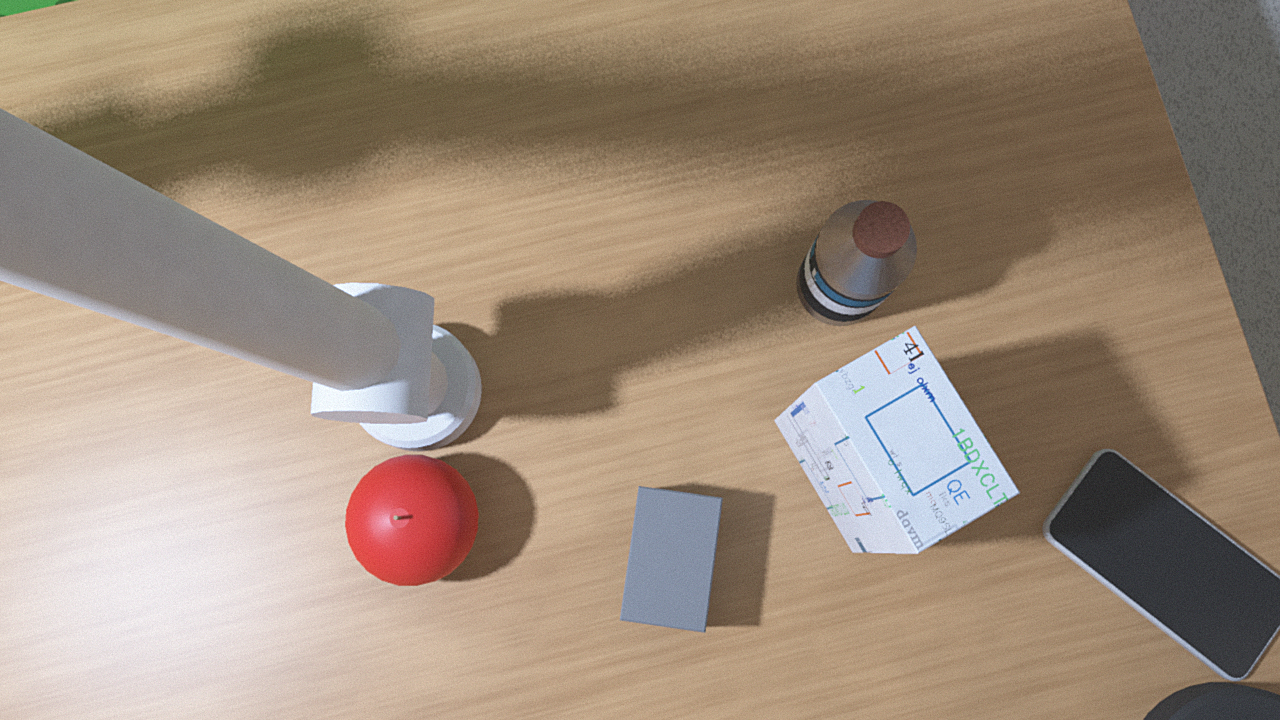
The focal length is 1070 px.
Is the distance from the camera to the phone @ column 1168, row 563 greater than the distance to the box @ column 895, row 450? Answer in JSON.
Answer: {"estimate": true}
What depth would a depth sensor at the camera report for the block @ column 671, row 559 (mm)? Roughly is fine. Answer in JSON.
Answer: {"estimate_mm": 655}
For my depth test, please say which of the bottle @ column 856, row 262 and pixel column 157, row 0 is the farther object. Answer in JSON.
Answer: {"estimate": "pixel column 157, row 0"}
From the camera, how far is pixel column 40, row 302 (mm)? Roughly is fine. Answer in JSON.
Answer: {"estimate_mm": 731}
Tell me the distance between the block @ column 671, row 559 and pixel column 887, row 82. Use mm. Roughly is fine. Answer in JSON.
Answer: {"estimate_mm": 370}
Please report the distance between the lens and pixel column 887, row 82. Use mm. Roughly is fine. Answer in JSON.
Answer: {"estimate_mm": 761}
